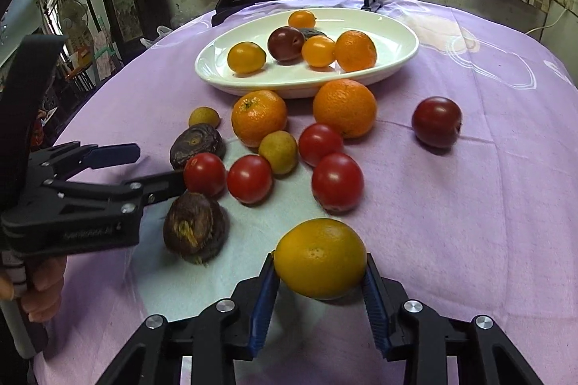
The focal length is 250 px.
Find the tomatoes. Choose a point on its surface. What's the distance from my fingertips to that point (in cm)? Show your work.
Where the fingertips would meet: at (322, 265), depth: about 12.9 cm
Tomatoes: at (337, 181), depth: about 13.0 cm
Forward = object depth - fingertip depth = 13.0 - 12.9 = 0.1 cm
Right of the fingertips: about 0.8 cm
Down from the fingertips: about -4.5 cm
Distance = sqrt(forward^2 + right^2 + down^2) = sqrt(0.1^2 + 0.8^2 + (-4.5)^2) = 4.6 cm
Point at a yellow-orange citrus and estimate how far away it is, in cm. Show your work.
Location: (320, 258)
Edge pixels: (290, 290), (353, 229)
Apparent span = sqrt((353 - 290)^2 + (290 - 229)^2) = 88 px
Real span: about 3.7 cm
Distance from the camera = focal length * real span / apparent span = 250 * 3.7 / 88 = 10.5 cm
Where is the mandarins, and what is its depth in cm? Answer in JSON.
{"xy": [345, 108], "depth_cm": 15.3}
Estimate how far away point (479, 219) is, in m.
0.14
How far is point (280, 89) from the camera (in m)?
0.17
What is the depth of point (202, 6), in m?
0.99
